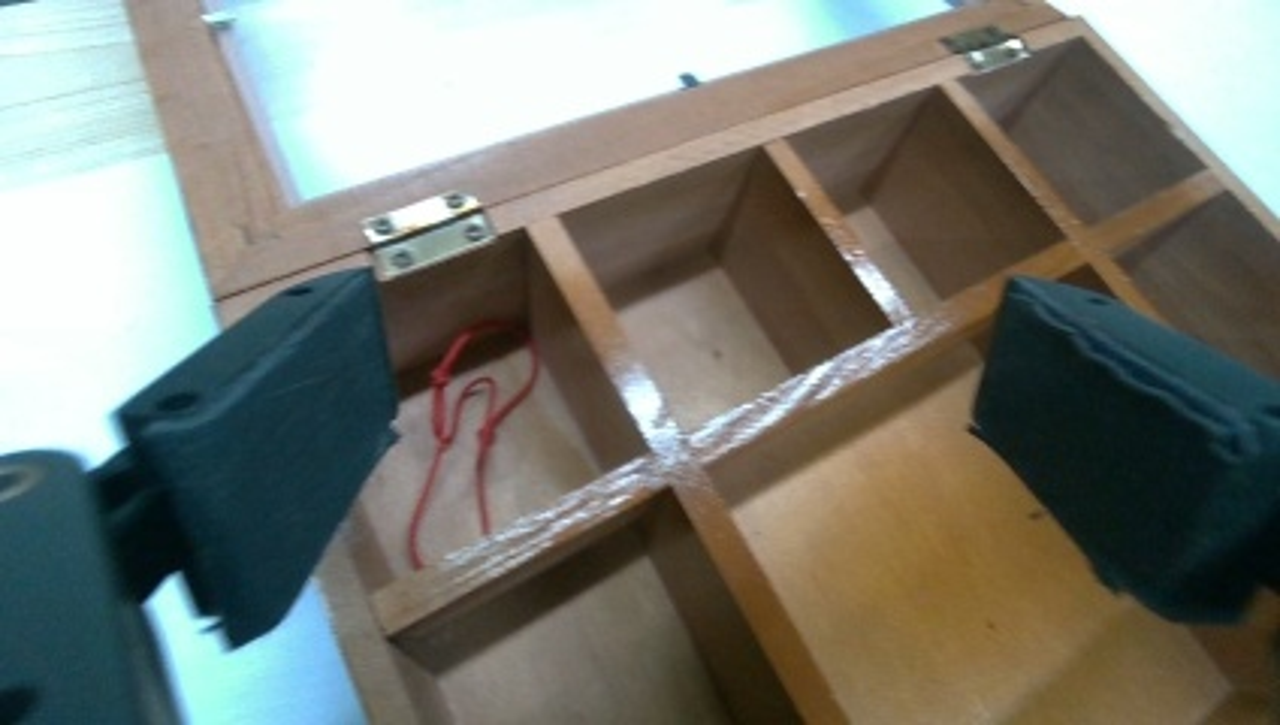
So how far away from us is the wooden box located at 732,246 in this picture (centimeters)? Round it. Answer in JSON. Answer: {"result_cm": 20}
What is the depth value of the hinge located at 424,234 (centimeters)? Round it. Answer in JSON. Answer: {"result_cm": 14}
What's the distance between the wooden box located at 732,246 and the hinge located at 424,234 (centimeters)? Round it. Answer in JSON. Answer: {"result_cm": 9}
